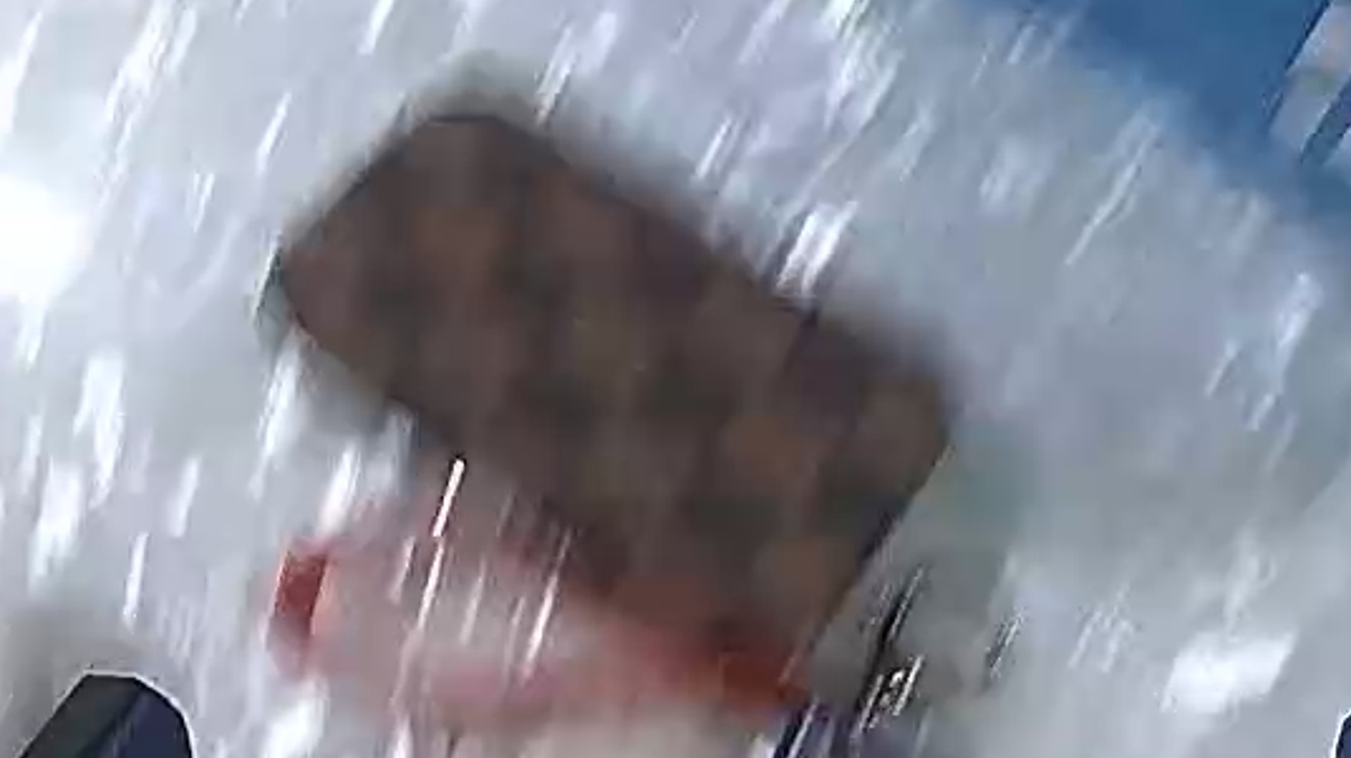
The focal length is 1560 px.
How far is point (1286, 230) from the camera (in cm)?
25.8
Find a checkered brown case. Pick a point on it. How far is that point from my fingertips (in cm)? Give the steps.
Where the fingertips would meet: at (782, 673), depth ≈ 13.1 cm
Checkered brown case: at (714, 449), depth ≈ 22.4 cm
Ahead = object depth - fingertip depth = 22.4 - 13.1 = 9.3 cm
Right of the fingertips ≈ -1.0 cm
Down from the fingertips ≈ -0.9 cm
Distance = √(ahead² + right² + down²) = √(9.3² + (-1.0)² + (-0.9)²) = 9.4 cm
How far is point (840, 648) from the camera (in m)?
0.222
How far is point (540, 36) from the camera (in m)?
0.277
